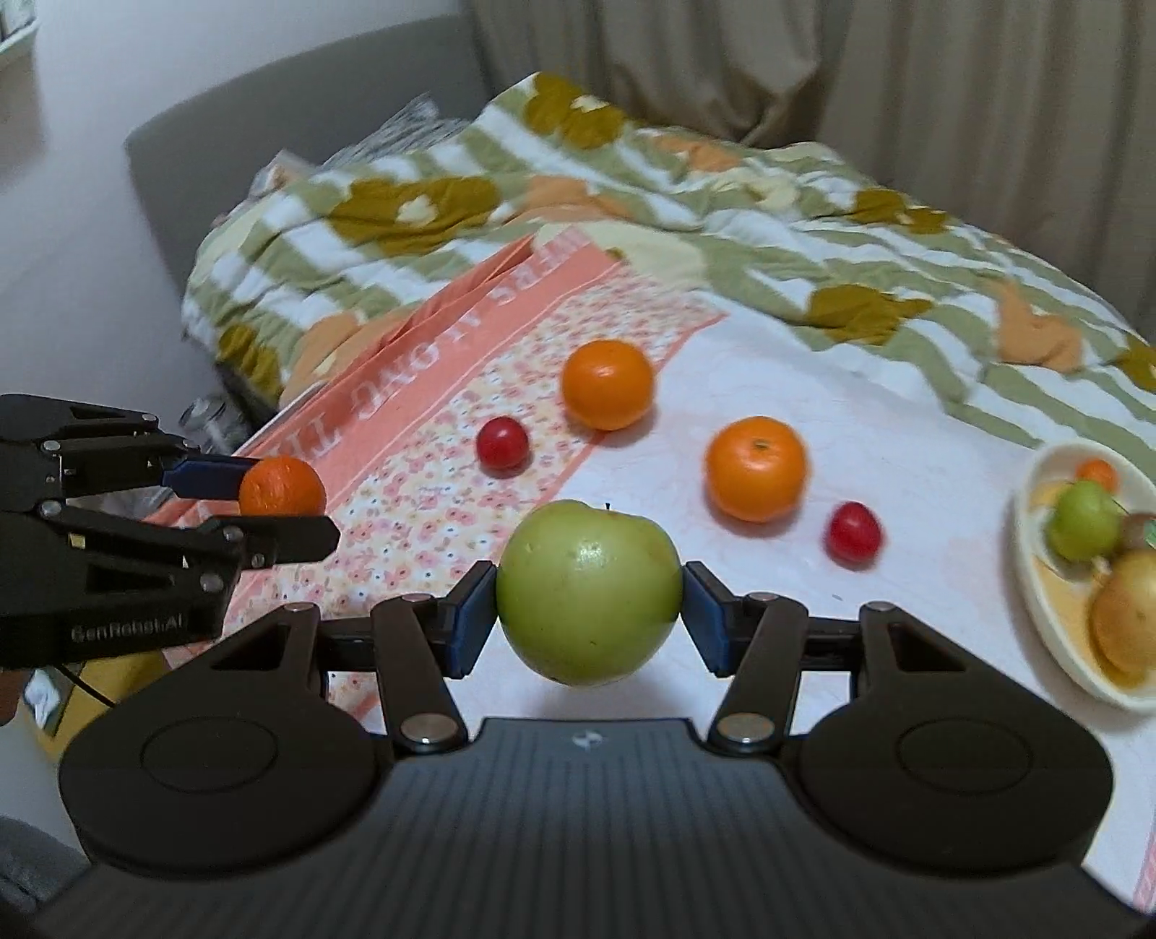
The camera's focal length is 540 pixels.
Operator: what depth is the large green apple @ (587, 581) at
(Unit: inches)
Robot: Approximately 4.7 inches.
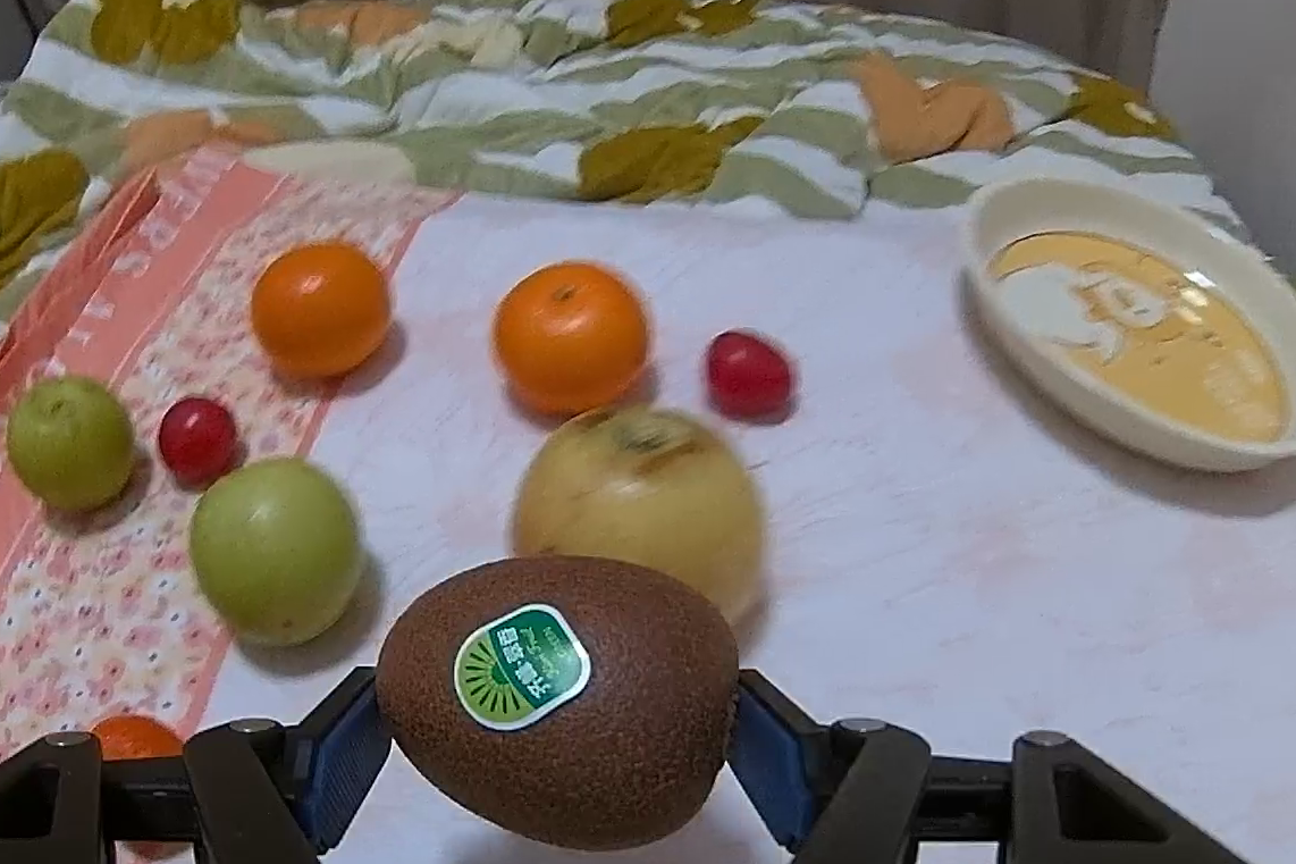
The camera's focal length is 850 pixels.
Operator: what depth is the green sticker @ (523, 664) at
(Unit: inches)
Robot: Approximately 4.6 inches.
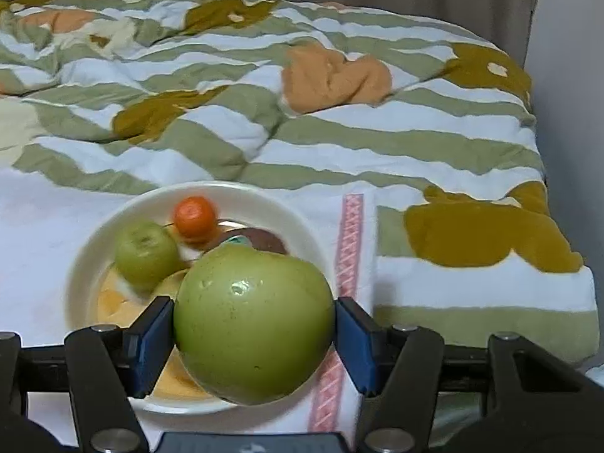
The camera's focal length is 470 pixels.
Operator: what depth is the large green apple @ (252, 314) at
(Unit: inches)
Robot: Approximately 4.7 inches.
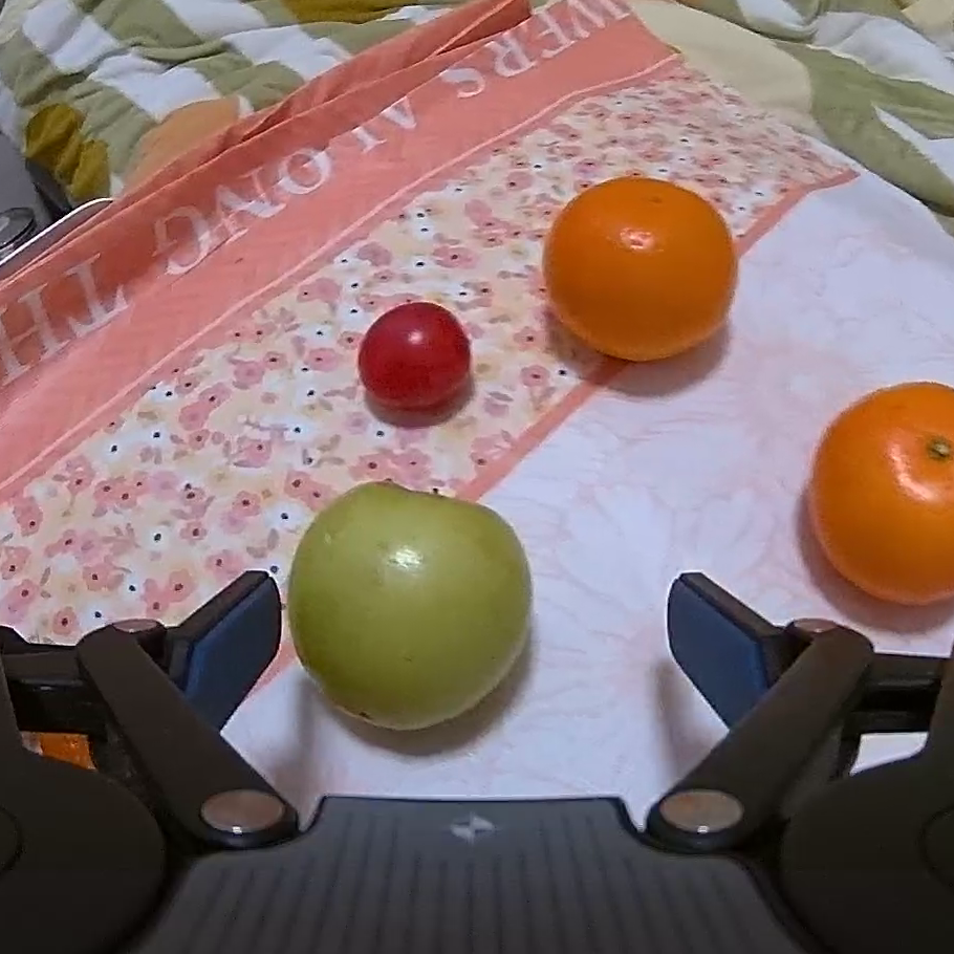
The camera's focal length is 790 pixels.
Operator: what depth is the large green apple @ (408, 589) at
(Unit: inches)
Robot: Approximately 6.0 inches.
